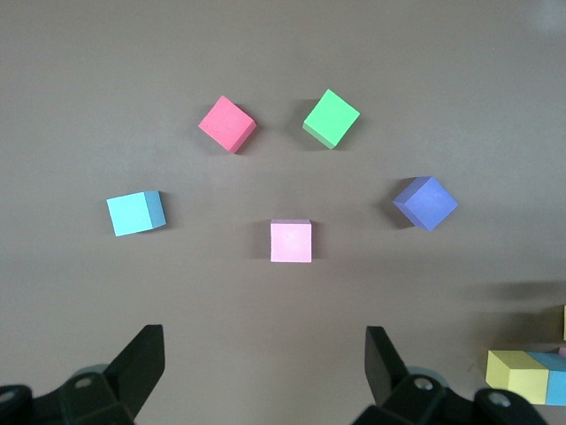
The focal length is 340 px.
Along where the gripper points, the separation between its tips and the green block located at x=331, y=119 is 358 mm.
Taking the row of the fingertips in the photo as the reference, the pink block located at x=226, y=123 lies above it.
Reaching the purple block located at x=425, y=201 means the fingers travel 223 mm to the right, 53 mm up and 362 mm forward.
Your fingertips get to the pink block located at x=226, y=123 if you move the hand 78 mm to the left, 169 mm up and 362 mm forward.
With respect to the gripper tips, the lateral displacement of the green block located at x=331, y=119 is 77 mm to the right.
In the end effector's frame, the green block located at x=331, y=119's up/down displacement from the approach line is 175 mm up.
